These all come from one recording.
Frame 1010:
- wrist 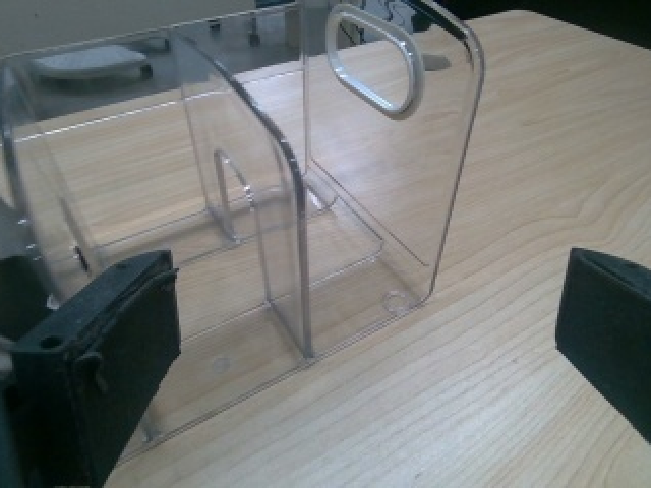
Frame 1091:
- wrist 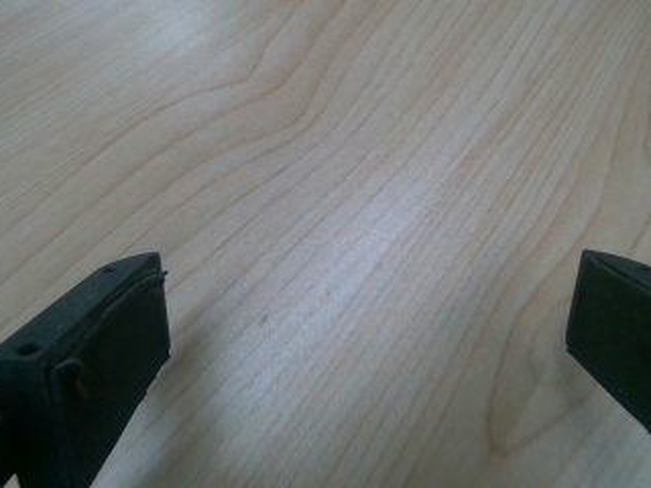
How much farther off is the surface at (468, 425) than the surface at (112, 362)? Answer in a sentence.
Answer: The surface at (468, 425) is 1.2 in farther back.
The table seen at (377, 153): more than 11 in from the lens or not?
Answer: Nope
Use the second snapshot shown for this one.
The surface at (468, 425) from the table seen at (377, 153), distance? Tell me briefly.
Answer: Just about 3.0 in.
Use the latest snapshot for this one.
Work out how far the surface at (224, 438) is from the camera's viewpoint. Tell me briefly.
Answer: Somewhere near 3.8 in.
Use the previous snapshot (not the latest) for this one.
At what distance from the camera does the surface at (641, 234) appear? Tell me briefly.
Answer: About 11.7 in.
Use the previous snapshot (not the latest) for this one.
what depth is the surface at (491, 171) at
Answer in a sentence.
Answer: The depth is 13.8 in.
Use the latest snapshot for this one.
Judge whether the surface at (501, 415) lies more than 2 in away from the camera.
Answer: Yep
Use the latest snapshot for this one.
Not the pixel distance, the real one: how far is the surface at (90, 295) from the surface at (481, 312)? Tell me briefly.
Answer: Close to 3.4 in.
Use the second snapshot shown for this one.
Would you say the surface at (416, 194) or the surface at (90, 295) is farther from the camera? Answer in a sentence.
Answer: I'd go with the surface at (416, 194).
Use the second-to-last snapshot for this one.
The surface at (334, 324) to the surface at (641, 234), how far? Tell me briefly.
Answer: Roughly 8.6 in in a straight line.
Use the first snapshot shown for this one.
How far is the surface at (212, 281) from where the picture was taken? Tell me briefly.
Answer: Close to 10.5 in.
